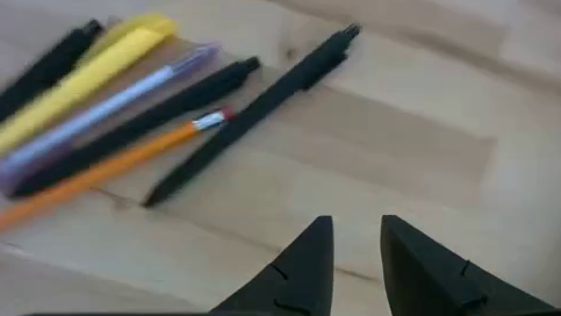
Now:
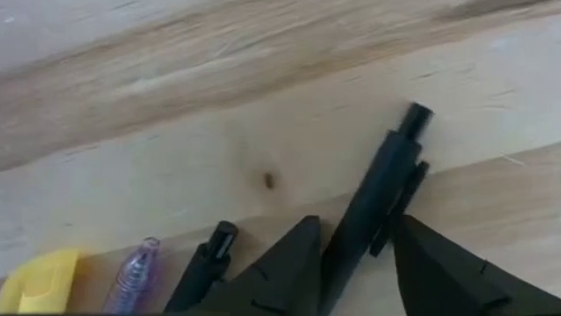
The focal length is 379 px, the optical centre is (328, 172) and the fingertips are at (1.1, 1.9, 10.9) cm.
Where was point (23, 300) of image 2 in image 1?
[126, 36]
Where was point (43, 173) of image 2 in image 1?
out of view
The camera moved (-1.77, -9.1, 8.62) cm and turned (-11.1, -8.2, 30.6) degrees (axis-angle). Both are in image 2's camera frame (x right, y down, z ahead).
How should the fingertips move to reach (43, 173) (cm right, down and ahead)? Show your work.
Same point in image 1: out of view, so can't triangulate
Estimated depth: about 10.3 cm
Right of the camera: about -7.9 cm
Down from the camera: about 0.0 cm
From the fingertips = (right, down, depth) - fingertips = (-7.9, 0.0, 10.3) - (1.1, 1.9, 10.9) = (-9.0, -1.9, -0.6) cm
Between the fingers? no
